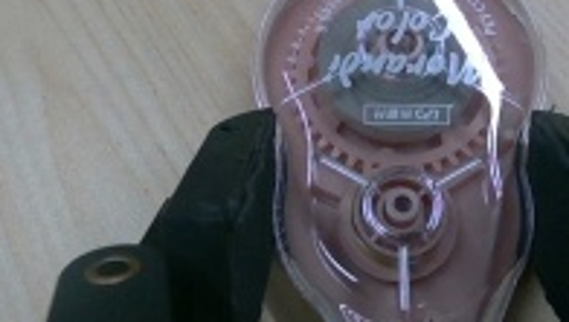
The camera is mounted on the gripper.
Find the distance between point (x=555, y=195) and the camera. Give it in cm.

8.0

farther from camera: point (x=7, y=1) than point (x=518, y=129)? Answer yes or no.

Yes

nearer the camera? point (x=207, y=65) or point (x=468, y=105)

point (x=468, y=105)

